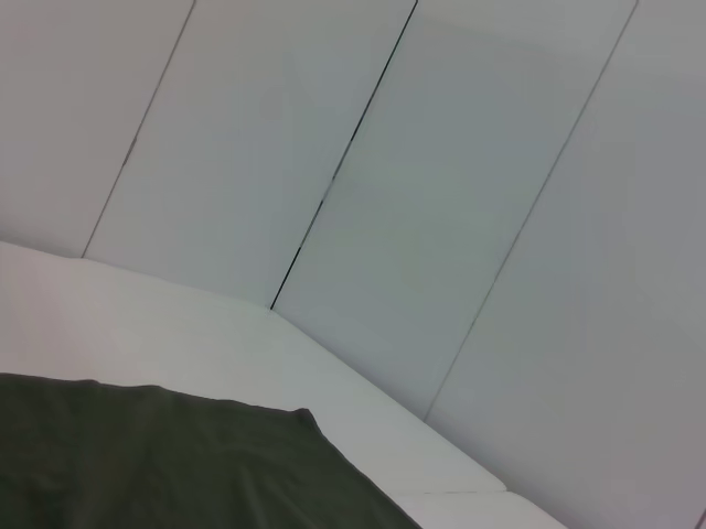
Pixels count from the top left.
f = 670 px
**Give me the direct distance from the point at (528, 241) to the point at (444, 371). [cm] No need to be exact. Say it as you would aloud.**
twenty-four centimetres

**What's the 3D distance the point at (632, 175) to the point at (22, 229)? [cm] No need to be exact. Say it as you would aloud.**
eighty-five centimetres

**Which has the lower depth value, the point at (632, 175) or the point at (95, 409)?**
the point at (95, 409)

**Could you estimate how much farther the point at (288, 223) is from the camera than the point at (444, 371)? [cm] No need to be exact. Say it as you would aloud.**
eighteen centimetres

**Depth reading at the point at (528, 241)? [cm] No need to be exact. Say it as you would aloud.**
one hundred three centimetres

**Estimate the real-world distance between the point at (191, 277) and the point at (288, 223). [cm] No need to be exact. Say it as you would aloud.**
twenty-one centimetres

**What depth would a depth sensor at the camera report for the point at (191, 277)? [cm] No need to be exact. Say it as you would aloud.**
one hundred fourteen centimetres

